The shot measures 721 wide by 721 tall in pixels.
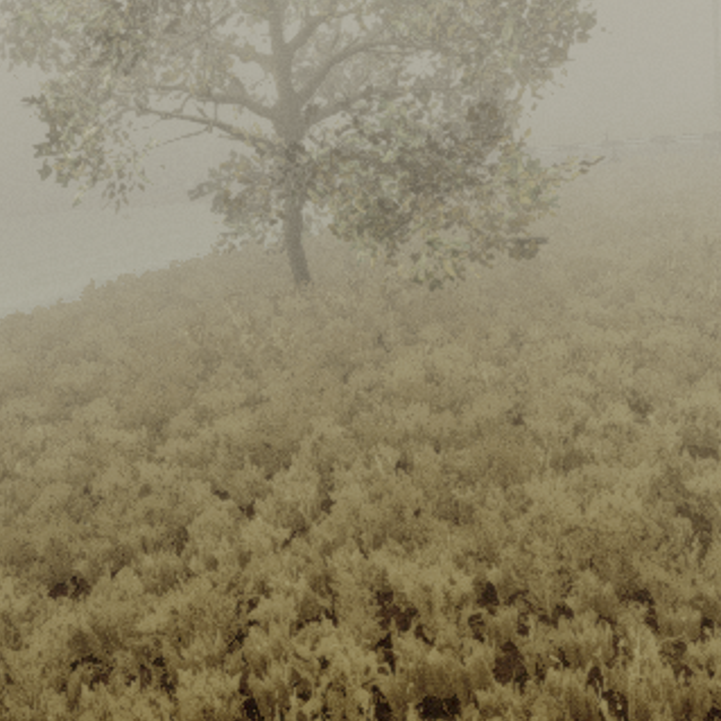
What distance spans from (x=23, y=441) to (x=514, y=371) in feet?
22.4

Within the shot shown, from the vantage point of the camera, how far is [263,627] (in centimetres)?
584

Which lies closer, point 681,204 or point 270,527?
point 270,527

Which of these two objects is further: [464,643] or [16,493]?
[16,493]

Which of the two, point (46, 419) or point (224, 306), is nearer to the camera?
point (46, 419)

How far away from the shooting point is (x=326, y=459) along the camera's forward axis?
842 cm

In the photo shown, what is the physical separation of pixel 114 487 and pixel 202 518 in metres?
1.56

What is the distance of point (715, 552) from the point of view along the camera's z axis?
19.0 ft

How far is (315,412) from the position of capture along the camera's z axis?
9.46 m

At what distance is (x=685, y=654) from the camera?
5.42m

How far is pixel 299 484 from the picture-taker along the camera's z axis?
7664 millimetres

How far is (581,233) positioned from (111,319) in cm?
1137

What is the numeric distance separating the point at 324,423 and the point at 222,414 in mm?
1949

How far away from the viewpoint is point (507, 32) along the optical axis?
36.5 ft

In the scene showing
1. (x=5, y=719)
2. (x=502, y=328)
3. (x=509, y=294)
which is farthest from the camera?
(x=509, y=294)

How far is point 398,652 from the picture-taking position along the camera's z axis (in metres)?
5.25

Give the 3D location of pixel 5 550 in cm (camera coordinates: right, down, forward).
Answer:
(-348, 183, 698)

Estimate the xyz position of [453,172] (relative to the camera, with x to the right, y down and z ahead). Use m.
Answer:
(1.47, -3.08, 11.66)

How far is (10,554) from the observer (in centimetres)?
702

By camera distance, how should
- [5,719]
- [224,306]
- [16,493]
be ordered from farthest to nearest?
[224,306] > [16,493] > [5,719]

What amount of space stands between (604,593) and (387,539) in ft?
5.85

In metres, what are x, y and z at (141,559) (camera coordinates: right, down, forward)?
(-2.13, 1.88, 7.01)
